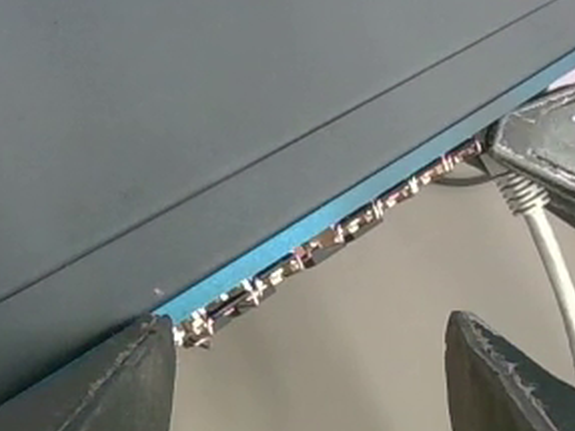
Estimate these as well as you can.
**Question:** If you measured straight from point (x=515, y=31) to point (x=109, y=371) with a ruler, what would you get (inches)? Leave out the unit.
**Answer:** 6.5

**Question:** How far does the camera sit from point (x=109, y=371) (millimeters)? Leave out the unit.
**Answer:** 110

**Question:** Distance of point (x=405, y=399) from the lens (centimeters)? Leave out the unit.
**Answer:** 56.8

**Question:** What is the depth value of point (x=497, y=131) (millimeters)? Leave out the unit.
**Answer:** 224

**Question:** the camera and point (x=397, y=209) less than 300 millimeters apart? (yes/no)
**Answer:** no

